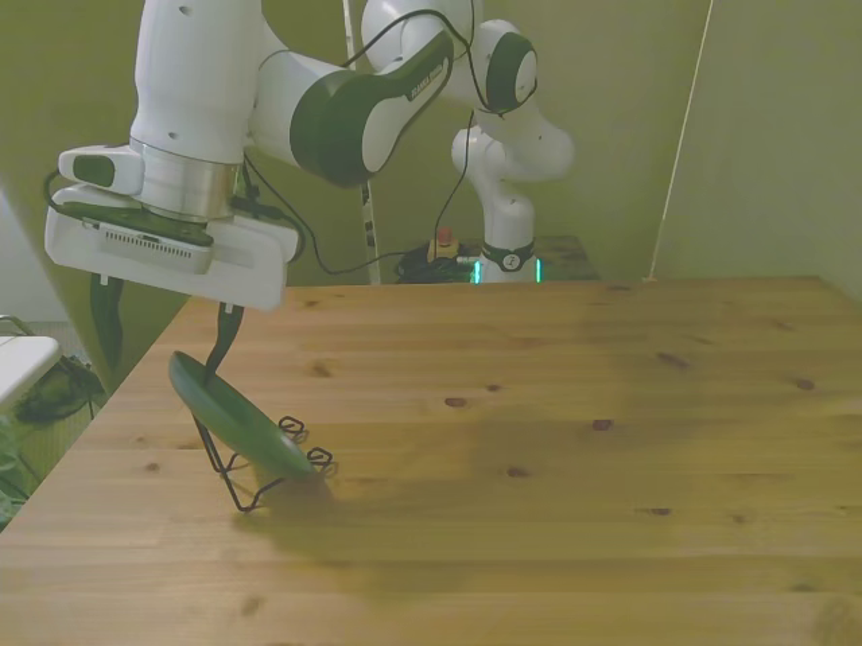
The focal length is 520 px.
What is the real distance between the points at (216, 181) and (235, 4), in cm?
12.9
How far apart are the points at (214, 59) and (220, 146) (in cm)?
6.2
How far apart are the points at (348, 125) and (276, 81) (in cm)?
7.7
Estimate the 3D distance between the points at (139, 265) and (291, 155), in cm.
16.4
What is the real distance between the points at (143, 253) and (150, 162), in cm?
8.8
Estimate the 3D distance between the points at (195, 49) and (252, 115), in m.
0.082
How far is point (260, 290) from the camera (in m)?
0.478
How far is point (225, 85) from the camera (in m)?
0.396
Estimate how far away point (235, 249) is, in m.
0.464
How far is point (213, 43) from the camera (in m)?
0.379
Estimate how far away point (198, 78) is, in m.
0.384
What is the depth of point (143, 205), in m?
0.439
